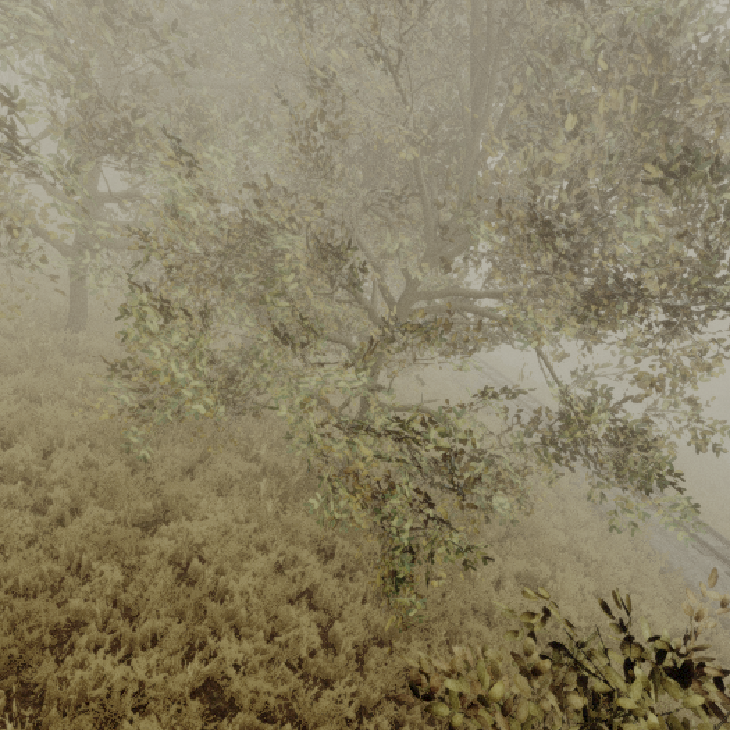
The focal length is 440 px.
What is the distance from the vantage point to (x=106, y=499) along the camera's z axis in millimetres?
6881

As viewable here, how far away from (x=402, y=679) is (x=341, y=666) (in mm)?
842

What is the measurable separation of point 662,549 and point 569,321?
10.4 m

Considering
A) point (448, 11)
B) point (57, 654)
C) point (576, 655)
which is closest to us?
point (576, 655)

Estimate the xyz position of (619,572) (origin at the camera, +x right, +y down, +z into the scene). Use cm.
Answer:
(579, 472, 947)

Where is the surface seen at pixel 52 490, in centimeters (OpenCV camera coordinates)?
(-465, 190, 686)

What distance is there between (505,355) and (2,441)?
34.0 meters

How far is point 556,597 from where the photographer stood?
809 cm

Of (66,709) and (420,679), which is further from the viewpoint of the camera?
(66,709)

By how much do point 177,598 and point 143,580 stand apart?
499 mm

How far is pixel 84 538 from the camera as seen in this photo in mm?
5881

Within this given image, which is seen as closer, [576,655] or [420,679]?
[420,679]

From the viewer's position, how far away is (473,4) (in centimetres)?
653

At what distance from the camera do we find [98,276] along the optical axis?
8684 mm

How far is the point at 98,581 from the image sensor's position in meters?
5.57

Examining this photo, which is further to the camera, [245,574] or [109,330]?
[109,330]

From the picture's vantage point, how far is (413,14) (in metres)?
5.04

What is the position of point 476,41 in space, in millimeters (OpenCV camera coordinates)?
(1656, -4726, 6754)

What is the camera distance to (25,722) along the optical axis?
4.24m

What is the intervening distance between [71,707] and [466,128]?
8.84 m

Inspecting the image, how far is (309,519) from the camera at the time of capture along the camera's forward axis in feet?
24.0

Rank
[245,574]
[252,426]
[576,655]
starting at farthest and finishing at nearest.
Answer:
[252,426] → [245,574] → [576,655]

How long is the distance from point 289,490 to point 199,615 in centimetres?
297
